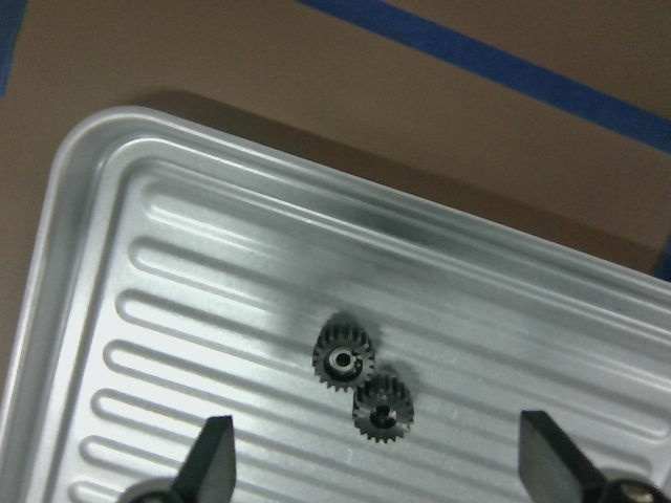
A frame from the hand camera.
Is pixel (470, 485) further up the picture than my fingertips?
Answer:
No.
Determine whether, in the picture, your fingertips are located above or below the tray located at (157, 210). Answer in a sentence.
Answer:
In the picture, the fingertips are below the tray located at (157, 210).
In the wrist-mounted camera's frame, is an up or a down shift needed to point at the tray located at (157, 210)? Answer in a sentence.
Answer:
Move up in the image.
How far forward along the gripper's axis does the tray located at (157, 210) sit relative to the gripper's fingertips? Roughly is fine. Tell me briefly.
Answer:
2 centimetres ahead.
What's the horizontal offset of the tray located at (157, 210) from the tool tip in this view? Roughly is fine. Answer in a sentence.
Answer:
It's 8 centimetres to the left.
